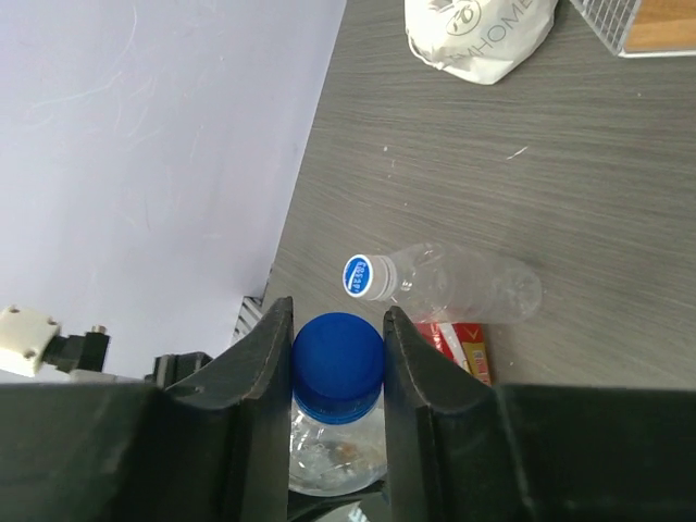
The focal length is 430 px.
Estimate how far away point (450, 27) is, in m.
0.399
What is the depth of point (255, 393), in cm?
8.0
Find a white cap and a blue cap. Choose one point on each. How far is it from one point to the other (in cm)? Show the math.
White cap: at (371, 280), depth ≈ 27.5 cm
Blue cap: at (337, 348), depth ≈ 12.7 cm
Gap across the image ≈ 2.2 cm
Depth gap = 27.5 - 12.7 = 14.8 cm
Total distance = √(gap across the image² + depth gap²) = √(2.2² + 14.8²) = 15.0 cm
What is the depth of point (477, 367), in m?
0.404
